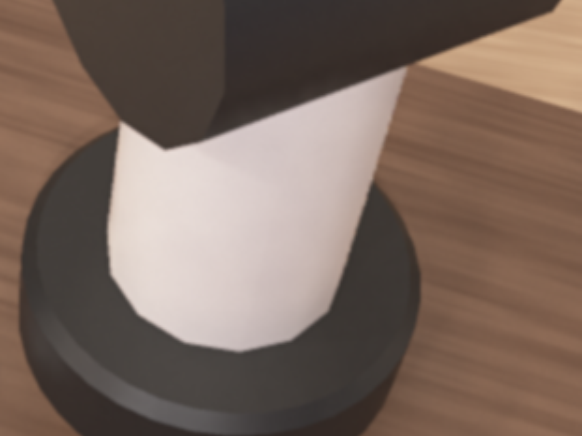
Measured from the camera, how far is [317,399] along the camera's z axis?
412mm

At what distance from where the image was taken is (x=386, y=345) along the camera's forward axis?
42.6 cm

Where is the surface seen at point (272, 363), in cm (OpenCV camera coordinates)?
(-0.5, 3.8, 41.7)

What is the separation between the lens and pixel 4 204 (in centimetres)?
47.9

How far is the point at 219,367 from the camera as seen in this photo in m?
0.413

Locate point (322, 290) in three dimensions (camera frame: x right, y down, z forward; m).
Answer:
(0.008, 0.019, 0.416)

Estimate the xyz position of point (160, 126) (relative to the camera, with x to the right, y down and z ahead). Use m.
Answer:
(-0.027, -0.019, 0.330)

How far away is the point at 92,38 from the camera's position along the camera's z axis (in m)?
0.345

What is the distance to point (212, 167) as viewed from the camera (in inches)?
14.29

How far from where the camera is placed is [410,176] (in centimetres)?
51.3

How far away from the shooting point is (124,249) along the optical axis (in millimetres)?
412

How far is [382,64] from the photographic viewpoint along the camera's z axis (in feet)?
1.083
